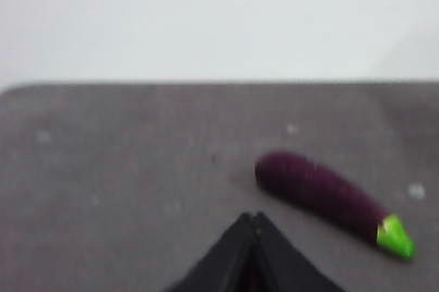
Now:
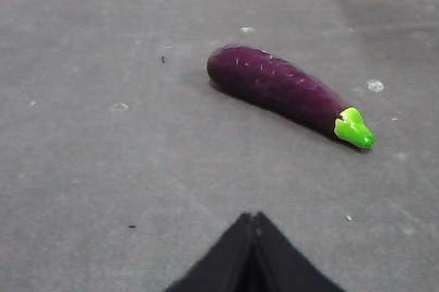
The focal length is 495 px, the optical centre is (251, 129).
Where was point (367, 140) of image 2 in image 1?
[408, 250]
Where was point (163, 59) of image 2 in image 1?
[213, 158]
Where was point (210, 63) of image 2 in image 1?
[257, 166]
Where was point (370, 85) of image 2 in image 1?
[412, 191]
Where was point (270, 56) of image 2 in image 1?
[314, 163]
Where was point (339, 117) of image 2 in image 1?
[380, 225]
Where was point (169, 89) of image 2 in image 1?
[219, 189]
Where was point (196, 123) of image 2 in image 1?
hidden
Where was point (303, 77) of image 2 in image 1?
[345, 185]
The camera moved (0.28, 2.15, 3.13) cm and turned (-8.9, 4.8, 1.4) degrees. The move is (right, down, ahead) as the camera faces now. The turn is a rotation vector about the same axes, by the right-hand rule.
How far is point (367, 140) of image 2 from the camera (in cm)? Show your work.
In image 1: (408, 250)
Lens distortion: small
With the camera's turn undone = (408, 250) rotated by (8.9, -4.8, -1.4) degrees = (362, 166)
Parallax in y = 166 - 140 = 26 px
Pixels from centre = 166 - 129 = 37 px
Depth = (focal length × move down - pixels from centre × move ahead) / parallax = (495 × 2.15 - 37 × 3.13) / 26 = (1064.25 - 115.81) / 26 = 948.44 / 26 = 36.5 cm
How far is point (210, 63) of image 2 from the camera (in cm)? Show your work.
In image 1: (257, 166)
Lens distortion: small
With the camera's turn undone = (257, 166) rotated by (8.9, -4.8, -1.4) degrees = (215, 89)
Parallax in y = 89 - 63 = 26 px
Pixels from centre = 89 - 129 = -40 px
Depth = (focal length × move down - pixels from centre × move ahead) / parallax = (495 × 2.15 - (-40) × 3.13) / 26 = (1064.25 - (-125.2)) / 26 = 1189.45 / 26 = 45.7 cm
